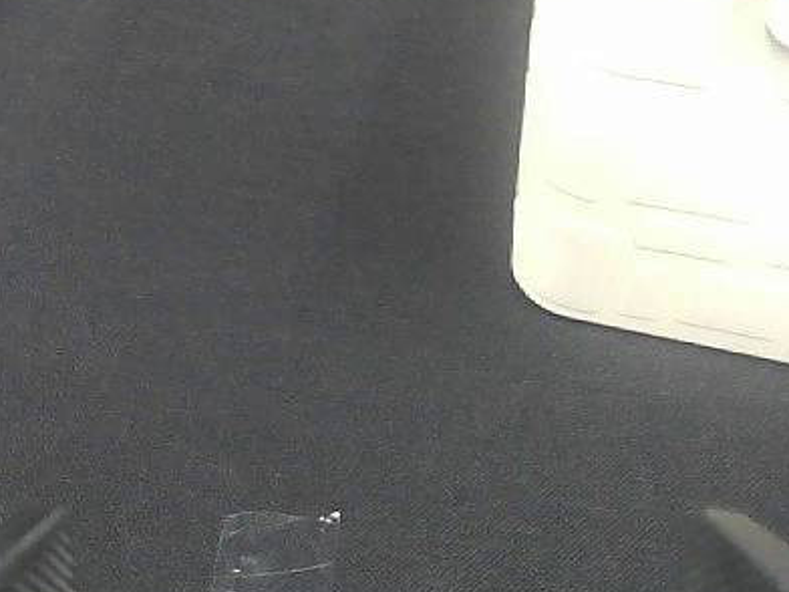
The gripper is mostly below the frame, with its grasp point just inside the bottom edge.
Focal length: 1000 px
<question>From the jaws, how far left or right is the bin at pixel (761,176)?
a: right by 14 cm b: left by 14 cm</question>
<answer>a</answer>
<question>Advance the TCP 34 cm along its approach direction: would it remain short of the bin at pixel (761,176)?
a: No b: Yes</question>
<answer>a</answer>
